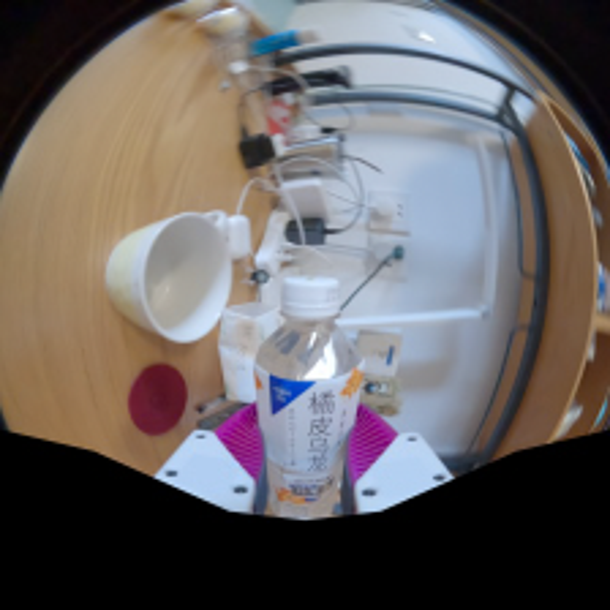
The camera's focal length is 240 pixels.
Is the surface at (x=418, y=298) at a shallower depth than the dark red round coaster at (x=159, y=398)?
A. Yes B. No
B
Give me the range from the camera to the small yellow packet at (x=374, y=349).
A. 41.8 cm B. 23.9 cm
A
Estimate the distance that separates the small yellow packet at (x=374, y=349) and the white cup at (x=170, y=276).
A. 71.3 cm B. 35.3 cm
B
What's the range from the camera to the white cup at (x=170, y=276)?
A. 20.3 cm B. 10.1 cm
A
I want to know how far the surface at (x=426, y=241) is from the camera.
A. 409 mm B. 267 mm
A
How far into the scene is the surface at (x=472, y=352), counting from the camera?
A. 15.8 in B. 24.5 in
A
